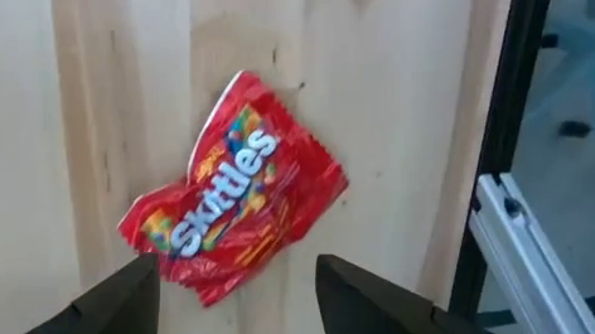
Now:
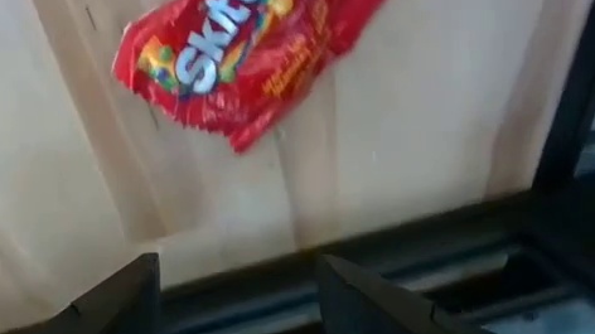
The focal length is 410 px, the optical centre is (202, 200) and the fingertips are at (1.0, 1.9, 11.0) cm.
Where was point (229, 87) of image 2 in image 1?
[208, 255]
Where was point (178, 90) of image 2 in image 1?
[169, 252]
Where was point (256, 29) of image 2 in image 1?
[236, 216]
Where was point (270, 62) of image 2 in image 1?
[243, 241]
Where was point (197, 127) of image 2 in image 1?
[177, 282]
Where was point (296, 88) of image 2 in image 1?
[259, 261]
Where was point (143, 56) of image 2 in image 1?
[147, 222]
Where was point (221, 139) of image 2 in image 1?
[193, 294]
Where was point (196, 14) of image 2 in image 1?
[193, 199]
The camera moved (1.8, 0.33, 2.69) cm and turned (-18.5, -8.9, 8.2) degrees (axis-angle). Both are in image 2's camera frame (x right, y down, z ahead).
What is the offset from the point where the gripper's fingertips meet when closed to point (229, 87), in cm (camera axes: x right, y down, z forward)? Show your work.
In image 1: (208, 255)
Lens distortion: small
Corrected for the turn = (208, 255) rotated by (18.5, 8.9, -8.2) degrees = (271, 115)
Disparity in x = 271 - 229 = 42 px
Pixels from centre = 271 - 202 = 69 px
Depth = (focal length * move right - pixels from centre * move ahead) / disparity = (410 * 1.8 - 69 * 2.69) / 42 = (738 - 185.61) / 42 = 552.39 / 42 = 13.2 cm
Right of the camera = (x - centre x) * depth / focal length = (229 - 202) * 13.2 / 410 = 0.9 cm
Down from the camera = (y - centre y) * depth / focal length = (87 - 200) * 13.2 / 410 = -3.6 cm
Offset = (right, down, depth) - fingertips = (0.9, -3.6, 13.2) - (1.0, 1.9, 11.0) = (-0.1, -5.5, 2.2) cm
Would closing now pinch that exact spot? no
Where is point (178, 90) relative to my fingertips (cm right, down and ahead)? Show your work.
In image 1: (169, 252)
Lens distortion: small
Corrected for the turn = (169, 252) rotated by (18.5, 8.9, -8.2) degrees = (231, 118)
Disparity in x = 231 - 178 = 53 px
Pixels from centre = 231 - 202 = 29 px
Depth = (focal length * move right - pixels from centre * move ahead) / disparity = (410 * 1.8 - 29 * 2.69) / 53 = (738 - 78.01) / 53 = 659.99 / 53 = 12.5 cm
Right of the camera = (x - centre x) * depth / focal length = (178 - 202) * 12.5 / 410 = -0.7 cm
Down from the camera = (y - centre y) * depth / focal length = (90 - 200) * 12.5 / 410 = -3.4 cm
Offset = (right, down, depth) - fingertips = (-0.7, -3.4, 12.5) - (1.0, 1.9, 11.0) = (-1.7, -5.3, 1.5) cm
Would closing now pinch that exact spot? no
